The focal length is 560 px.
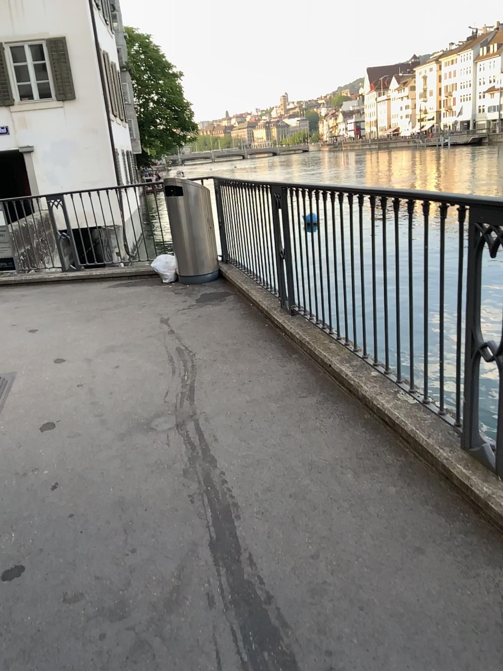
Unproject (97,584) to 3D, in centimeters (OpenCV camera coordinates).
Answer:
(-55, 88, 196)

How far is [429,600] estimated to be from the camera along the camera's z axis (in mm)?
1736

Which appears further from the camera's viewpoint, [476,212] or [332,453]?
[332,453]

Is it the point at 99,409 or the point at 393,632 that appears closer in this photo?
the point at 393,632

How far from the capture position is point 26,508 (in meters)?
2.42

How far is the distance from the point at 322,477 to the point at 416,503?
1.38 feet

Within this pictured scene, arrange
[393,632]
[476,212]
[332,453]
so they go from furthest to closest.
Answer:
[332,453] → [476,212] → [393,632]

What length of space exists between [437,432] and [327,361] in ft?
3.91

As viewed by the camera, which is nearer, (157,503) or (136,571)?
(136,571)

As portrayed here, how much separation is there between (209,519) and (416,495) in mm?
837

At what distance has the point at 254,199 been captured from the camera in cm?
474

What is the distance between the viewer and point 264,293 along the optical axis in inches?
191

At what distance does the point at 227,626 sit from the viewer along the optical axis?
5.65 feet

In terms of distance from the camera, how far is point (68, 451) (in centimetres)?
287

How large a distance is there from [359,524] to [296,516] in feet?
0.81

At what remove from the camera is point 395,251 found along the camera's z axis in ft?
8.00

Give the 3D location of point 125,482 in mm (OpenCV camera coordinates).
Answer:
(-579, 679, 2547)

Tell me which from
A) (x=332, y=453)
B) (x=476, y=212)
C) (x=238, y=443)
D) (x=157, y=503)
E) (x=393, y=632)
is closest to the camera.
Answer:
(x=393, y=632)

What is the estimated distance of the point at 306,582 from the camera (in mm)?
1865

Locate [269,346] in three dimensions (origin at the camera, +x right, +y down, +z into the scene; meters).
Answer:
(0.13, 0.09, 4.10)

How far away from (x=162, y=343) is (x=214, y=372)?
0.83 metres

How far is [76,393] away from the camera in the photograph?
3.59 m

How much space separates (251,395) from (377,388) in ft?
2.42
